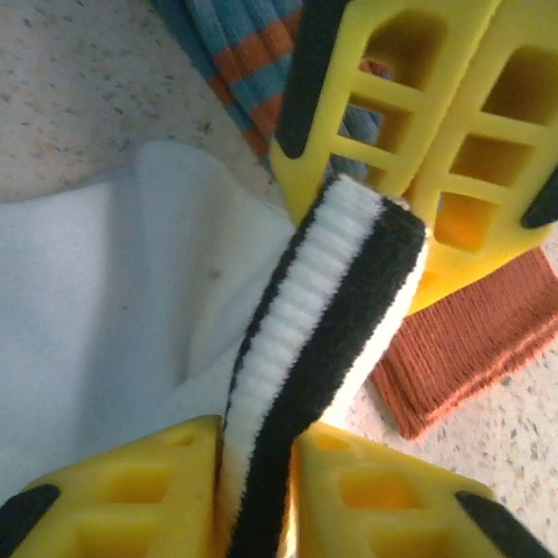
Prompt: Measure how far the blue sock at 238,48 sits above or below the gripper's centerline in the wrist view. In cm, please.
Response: up: 7.3

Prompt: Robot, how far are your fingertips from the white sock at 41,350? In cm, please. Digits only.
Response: 6.6

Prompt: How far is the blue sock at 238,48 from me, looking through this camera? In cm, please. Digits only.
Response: 13.9

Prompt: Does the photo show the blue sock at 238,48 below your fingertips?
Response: no

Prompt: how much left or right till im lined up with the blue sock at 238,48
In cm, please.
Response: left: 0.6

